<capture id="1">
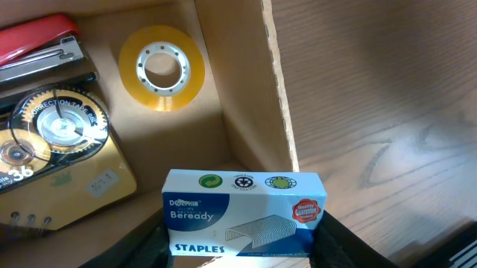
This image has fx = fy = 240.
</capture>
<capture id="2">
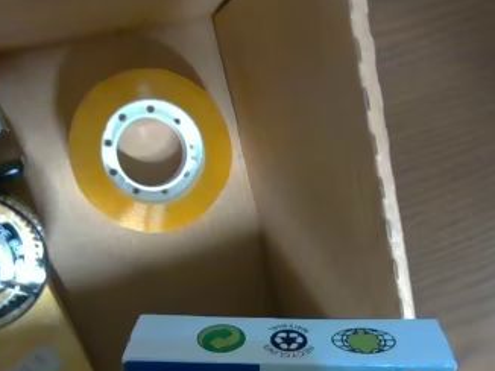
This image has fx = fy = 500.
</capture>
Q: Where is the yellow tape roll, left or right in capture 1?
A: Left.
